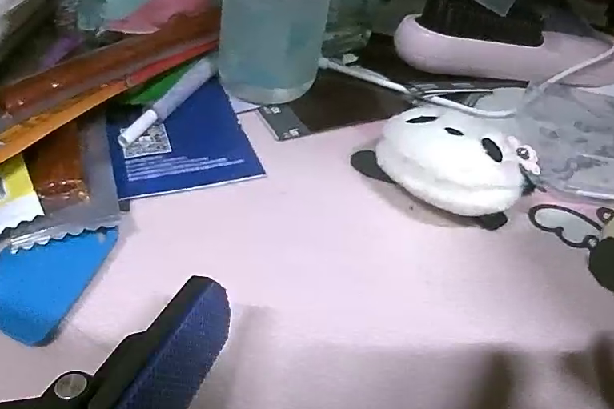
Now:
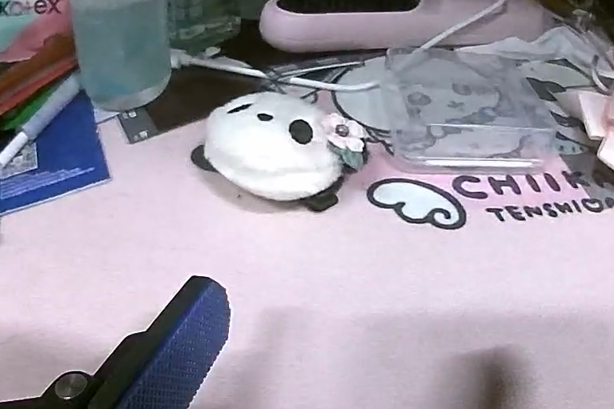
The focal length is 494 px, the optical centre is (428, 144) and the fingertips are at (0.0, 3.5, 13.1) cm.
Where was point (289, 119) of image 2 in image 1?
[479, 136]
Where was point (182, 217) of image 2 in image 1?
[358, 222]
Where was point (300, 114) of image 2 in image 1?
[487, 132]
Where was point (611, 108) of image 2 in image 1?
out of view
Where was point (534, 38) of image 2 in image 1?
out of view
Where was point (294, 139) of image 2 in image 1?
[490, 157]
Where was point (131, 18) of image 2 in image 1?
[300, 9]
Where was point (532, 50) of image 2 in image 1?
out of view
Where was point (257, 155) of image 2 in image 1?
[456, 168]
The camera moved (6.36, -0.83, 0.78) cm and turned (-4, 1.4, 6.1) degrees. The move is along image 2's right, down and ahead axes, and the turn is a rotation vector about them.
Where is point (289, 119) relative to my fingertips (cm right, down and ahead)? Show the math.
In image 1: (479, 136)
Lens distortion: small
Corrected for the turn = (479, 136) rotated by (4, -1.4, -6.1) degrees = (464, 97)
Disparity in x = 464 − 289 = 175 px
Pixels from centre = 464 − 428 = 36 px
Depth = (focal length × move right − pixels from centre × move ahead) / disparity = (494 × 6.36 − 36 × 0.78) / 175 = (3141.84 − 28.08) / 175 = 3113.76 / 175 = 17.8 cm
Right of the camera ≈ -5.2 cm
Down from the camera ≈ -0.9 cm
From the fingertips = (right, down, depth) − fingertips = (-5.2, -0.9, 17.8) − (0.0, 3.5, 13.1) = (-5.2, -4.4, 4.7) cm
Between the fingers? no
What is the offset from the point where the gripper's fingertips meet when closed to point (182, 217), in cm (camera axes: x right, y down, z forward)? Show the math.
In image 1: (358, 222)
Lens distortion: too large to triangulate
Estimated depth ≈ 16.4 cm
Right of the camera ≈ -9.0 cm
Down from the camera ≈ 2.7 cm
From the fingertips = (right, down, depth) − fingertips = (-9.0, 2.7, 16.4) − (0.0, 3.5, 13.1) = (-9.0, -0.8, 3.3) cm
Between the fingers? no
